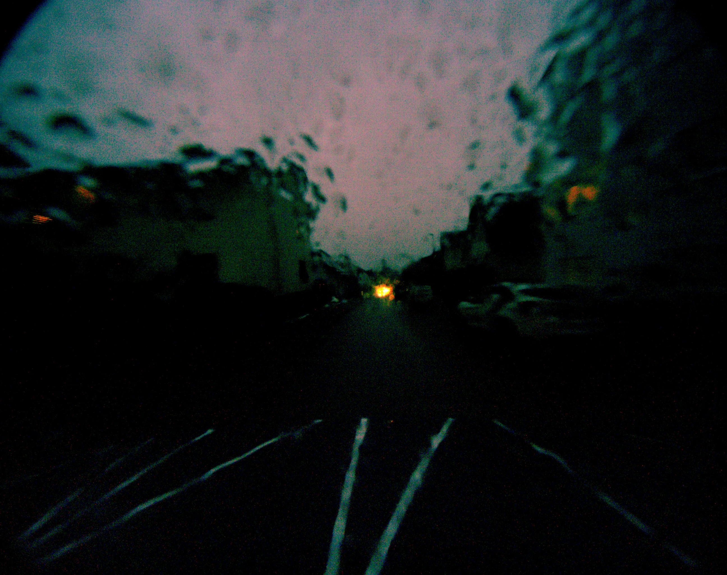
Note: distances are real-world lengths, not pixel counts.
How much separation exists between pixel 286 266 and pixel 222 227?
478cm

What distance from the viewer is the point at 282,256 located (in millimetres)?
14372

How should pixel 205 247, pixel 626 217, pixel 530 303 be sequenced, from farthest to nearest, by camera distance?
pixel 205 247
pixel 626 217
pixel 530 303

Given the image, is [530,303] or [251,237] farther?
[251,237]

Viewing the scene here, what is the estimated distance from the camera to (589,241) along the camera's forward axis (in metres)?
8.29

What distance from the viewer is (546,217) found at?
1020cm

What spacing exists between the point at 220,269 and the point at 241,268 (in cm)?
91

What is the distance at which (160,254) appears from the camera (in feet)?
35.3

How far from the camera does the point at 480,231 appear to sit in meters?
20.1

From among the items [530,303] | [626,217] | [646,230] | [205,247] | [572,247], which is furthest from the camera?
[205,247]

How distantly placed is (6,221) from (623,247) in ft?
82.9

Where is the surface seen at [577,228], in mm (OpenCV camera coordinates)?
(7273, -2090, 8729)

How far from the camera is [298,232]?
58.7 feet

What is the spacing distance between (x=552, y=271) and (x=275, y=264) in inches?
494

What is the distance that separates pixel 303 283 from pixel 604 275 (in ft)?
50.5

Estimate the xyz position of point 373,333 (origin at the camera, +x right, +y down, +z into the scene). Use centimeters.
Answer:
(33, 161, 962)

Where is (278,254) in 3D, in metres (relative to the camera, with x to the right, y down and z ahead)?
(-4.70, -1.95, 13.82)

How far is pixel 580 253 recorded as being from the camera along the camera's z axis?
8.63 metres

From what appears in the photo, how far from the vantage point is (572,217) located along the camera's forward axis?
29.9 ft

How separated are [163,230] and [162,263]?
136cm

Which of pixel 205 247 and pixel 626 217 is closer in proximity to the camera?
pixel 626 217

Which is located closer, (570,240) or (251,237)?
(570,240)

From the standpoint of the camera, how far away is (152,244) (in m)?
10.7
